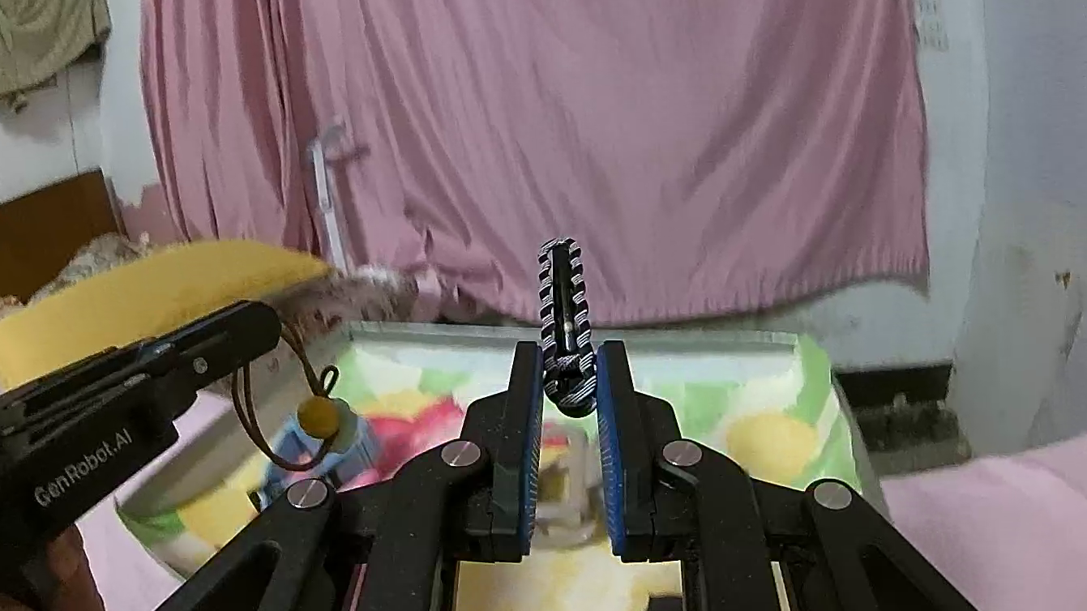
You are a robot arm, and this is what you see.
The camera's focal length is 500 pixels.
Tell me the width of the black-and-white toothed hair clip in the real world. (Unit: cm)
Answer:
1.3 cm
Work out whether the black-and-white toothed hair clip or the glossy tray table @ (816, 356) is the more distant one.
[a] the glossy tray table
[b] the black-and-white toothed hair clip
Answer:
a
